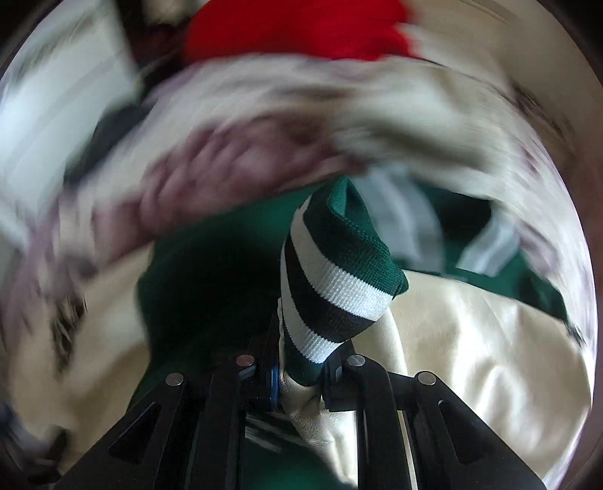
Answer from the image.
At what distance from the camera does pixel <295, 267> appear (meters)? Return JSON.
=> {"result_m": 0.069}
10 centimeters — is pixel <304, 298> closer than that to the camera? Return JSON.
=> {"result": true}
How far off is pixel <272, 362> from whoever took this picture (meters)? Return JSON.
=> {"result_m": 0.072}
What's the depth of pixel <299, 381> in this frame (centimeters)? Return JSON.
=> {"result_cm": 7.1}
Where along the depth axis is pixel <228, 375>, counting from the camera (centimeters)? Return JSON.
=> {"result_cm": 6.5}
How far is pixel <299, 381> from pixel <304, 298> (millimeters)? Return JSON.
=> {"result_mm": 32}
